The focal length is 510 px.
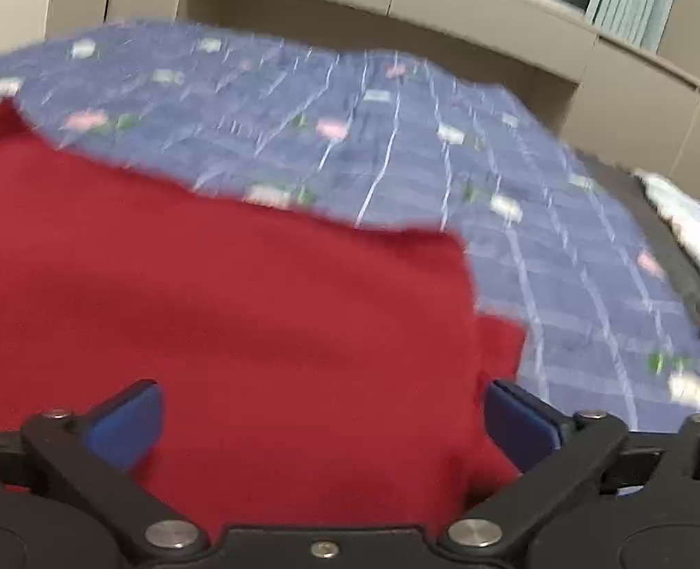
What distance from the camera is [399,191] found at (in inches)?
18.17

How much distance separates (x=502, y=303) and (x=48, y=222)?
28.7 centimetres

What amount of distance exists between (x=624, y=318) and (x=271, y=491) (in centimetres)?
32.4

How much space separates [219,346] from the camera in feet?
0.695

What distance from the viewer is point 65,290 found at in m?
0.209

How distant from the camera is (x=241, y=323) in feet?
0.748

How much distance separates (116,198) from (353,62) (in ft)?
2.794

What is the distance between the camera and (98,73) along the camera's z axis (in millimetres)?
587

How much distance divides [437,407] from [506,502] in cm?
13.4

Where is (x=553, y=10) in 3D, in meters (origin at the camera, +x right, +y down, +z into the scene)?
(0.645, -0.838, 1.357)

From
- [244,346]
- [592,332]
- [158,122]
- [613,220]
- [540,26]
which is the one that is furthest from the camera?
[540,26]

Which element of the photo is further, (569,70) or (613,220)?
(569,70)

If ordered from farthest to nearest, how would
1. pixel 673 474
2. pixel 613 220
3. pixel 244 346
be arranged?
pixel 613 220 > pixel 244 346 > pixel 673 474

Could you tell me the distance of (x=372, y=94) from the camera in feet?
2.644

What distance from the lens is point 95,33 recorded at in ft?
2.549

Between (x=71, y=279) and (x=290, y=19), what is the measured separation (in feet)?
5.330

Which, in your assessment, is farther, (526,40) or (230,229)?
(526,40)

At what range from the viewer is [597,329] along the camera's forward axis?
0.344 meters

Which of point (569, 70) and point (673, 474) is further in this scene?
point (569, 70)

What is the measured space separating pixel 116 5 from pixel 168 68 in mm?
1133

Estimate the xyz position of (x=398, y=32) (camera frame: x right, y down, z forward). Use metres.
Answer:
(0.166, -0.821, 1.552)

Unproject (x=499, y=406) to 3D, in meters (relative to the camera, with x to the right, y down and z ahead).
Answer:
(0.038, 0.031, 0.126)

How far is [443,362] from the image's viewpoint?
0.227 m
